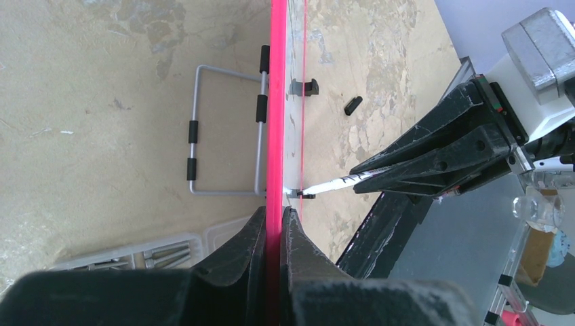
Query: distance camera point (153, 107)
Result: It's about 32 centimetres away.
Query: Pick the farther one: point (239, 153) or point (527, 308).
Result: That's point (527, 308).
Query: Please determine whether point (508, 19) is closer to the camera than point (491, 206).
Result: yep
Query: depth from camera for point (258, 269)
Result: Approximately 8 centimetres.
